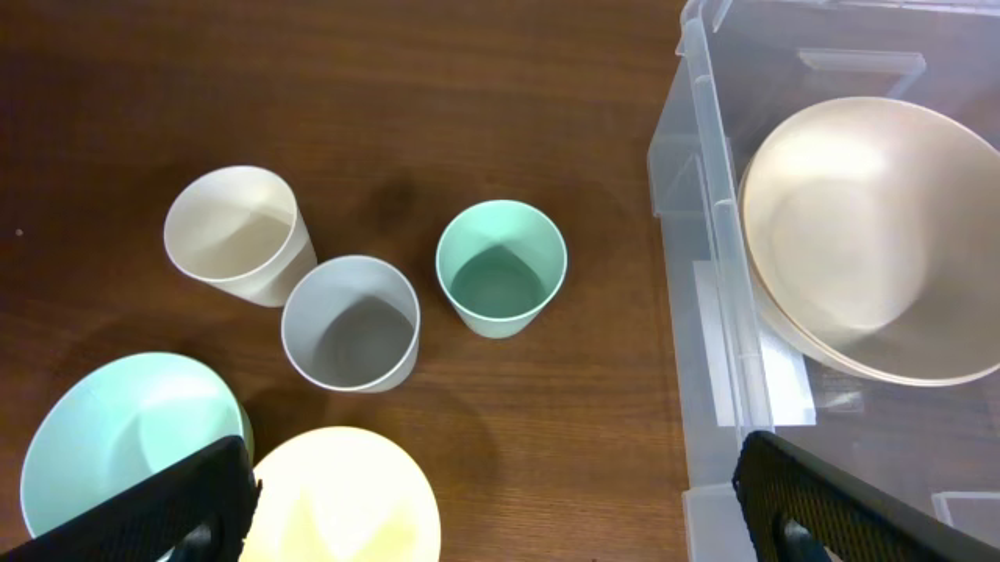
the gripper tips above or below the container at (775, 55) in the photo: Below
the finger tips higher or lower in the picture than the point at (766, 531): Higher
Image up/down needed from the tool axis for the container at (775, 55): Up
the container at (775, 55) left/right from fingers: Right: 19.1 cm
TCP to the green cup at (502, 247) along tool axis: 26.6 cm
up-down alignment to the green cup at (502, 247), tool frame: Down: 6.5 cm
